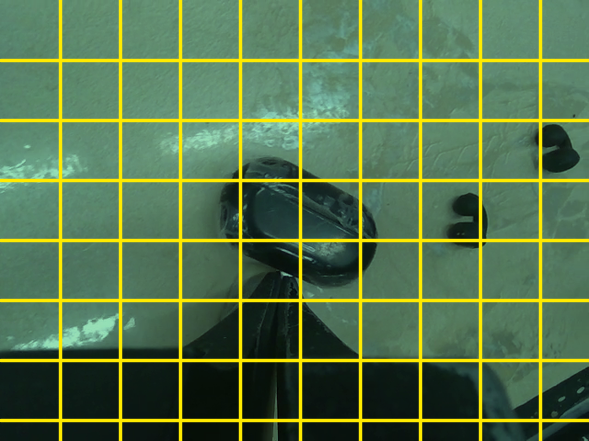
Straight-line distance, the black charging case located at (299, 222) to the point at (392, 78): 3.5 inches.
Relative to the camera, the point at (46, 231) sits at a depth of 5.0 inches.
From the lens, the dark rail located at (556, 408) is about 8.6 inches away.
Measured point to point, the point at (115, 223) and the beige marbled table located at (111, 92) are 1.9 inches apart.
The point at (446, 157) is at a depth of 7.1 inches.
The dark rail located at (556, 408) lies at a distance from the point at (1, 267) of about 11.6 inches.
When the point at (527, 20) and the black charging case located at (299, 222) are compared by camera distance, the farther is the point at (527, 20).
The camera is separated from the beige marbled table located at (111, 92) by 5.1 inches.
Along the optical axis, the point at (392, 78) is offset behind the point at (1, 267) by 1.7 inches.
